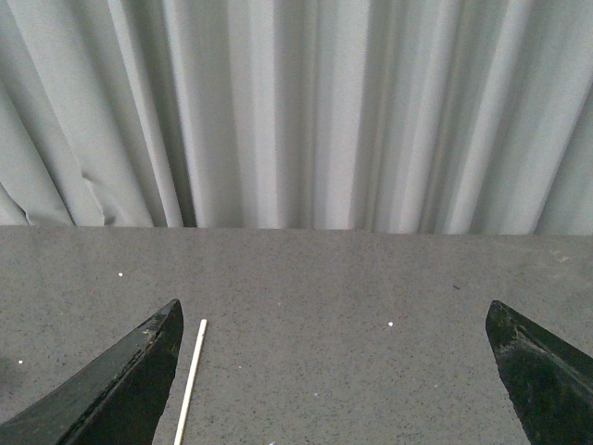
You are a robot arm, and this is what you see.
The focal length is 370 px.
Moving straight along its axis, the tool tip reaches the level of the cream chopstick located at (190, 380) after 19.0 centimeters.
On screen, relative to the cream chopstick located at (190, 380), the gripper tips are higher.
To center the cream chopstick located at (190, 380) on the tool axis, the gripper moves 12.6 centimeters to the left and 28.0 centimeters down.
